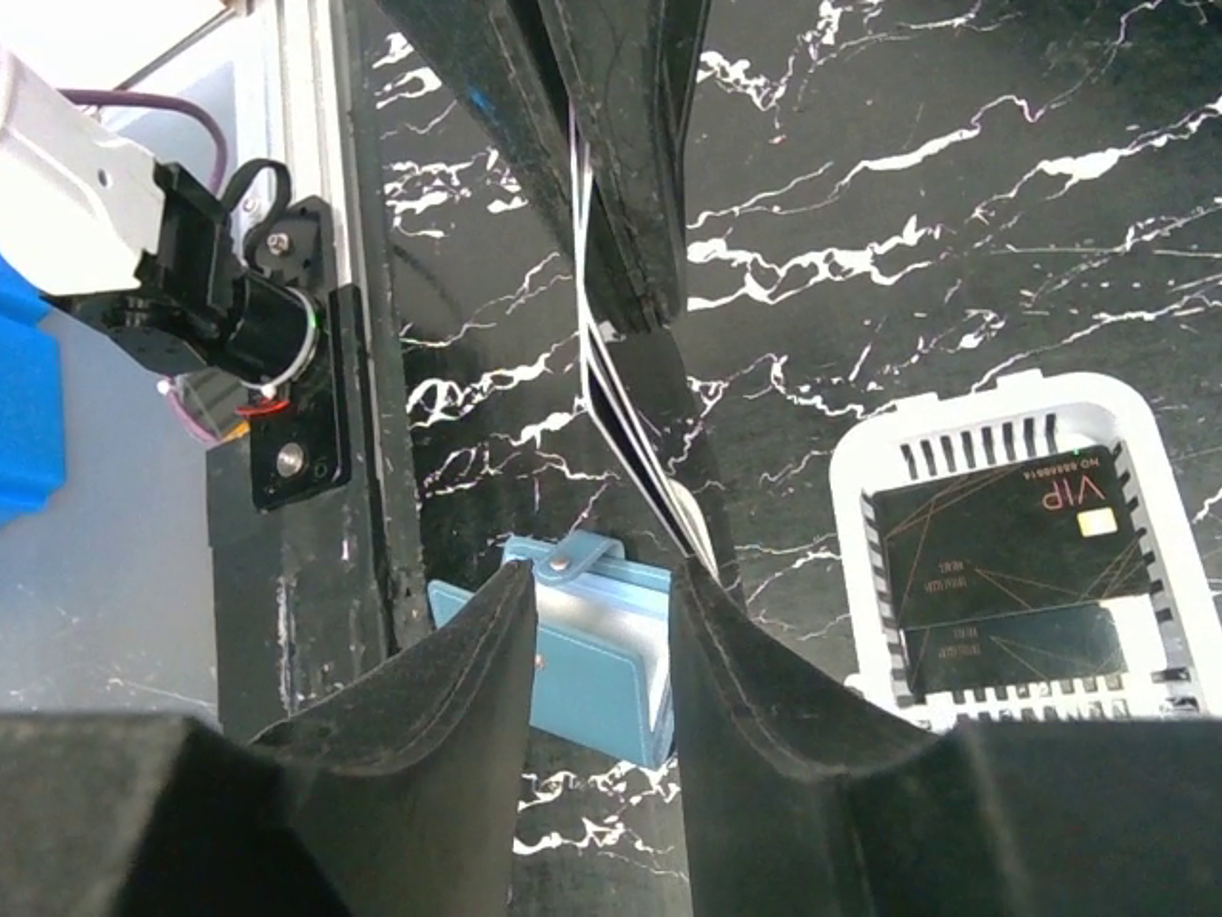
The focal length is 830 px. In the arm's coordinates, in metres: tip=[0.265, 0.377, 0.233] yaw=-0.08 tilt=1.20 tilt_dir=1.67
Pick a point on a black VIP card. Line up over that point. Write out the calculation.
Black VIP card: pixel (1005, 539)
Spot straight below the gripper: (822, 650)
Error right in the picture ~ 0.073 m
Error up in the picture ~ 0.036 m
Picture right, in the arm's axes = (cos(yaw), sin(yaw)) = (cos(-0.08), sin(-0.08)) = (0.997, -0.080)
Picture up, in the arm's axes = (-sin(yaw), cos(yaw)) = (0.080, 0.997)
Move = error right * picture right + error up * picture up = 0.073 * (0.997, -0.080) + 0.036 * (0.080, 0.997) = (0.076, 0.030) m
New position = tip + move = (0.265, 0.377) + (0.076, 0.030) = (0.341, 0.407) m
Distance to move = sqrt(0.076**2 + 0.030**2) = 0.082 m
Lined up already (within 0.02 m)? 0.082 >= 0.02, so no
